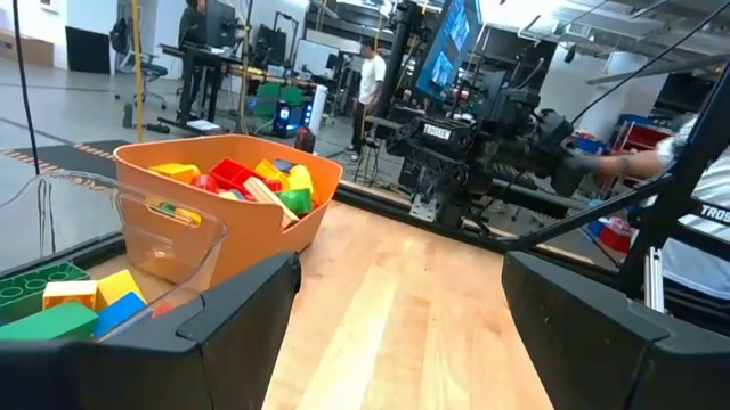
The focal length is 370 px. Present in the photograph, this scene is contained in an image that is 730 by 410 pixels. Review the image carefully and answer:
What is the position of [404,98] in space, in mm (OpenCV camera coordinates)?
(138, -420, 1403)

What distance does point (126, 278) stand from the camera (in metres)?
0.327

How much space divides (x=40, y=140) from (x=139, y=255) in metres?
3.034

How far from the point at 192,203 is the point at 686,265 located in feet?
3.050

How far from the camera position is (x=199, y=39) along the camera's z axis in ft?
12.203

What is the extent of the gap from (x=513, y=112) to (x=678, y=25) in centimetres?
562.4

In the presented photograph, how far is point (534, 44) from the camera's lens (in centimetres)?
470.6

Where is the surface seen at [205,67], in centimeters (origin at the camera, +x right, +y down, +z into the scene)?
(-170.3, -148.3, 385.1)

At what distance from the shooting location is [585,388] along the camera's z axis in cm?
7.4

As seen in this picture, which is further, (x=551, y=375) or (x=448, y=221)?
(x=448, y=221)

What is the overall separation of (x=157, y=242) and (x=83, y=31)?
5.763 metres

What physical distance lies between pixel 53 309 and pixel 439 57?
1.421 m

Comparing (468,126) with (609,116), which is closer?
(468,126)

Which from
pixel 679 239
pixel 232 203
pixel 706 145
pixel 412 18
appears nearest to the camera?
pixel 232 203

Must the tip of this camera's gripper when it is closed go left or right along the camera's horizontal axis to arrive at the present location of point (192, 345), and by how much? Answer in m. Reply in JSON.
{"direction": "left", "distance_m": 0.037}

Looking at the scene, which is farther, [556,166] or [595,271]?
[595,271]

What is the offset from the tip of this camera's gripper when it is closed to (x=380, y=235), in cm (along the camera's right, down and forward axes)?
(1.3, 3.0, 58.5)

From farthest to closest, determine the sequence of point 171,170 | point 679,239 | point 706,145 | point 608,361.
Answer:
point 679,239 → point 706,145 → point 171,170 → point 608,361

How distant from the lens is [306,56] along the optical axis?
4.523 metres

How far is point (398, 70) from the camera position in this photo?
1.410 metres

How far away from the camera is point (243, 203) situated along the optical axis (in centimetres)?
34.3

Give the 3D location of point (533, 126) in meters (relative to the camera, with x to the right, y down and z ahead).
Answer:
(0.296, -0.147, 0.659)

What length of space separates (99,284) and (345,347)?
22.7cm

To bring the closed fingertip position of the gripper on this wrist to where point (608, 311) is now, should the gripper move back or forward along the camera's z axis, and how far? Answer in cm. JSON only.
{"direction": "back", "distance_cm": 4.0}

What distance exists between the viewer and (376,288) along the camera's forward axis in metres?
0.501

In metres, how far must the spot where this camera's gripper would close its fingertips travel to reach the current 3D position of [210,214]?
0.280

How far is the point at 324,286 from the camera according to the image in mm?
471
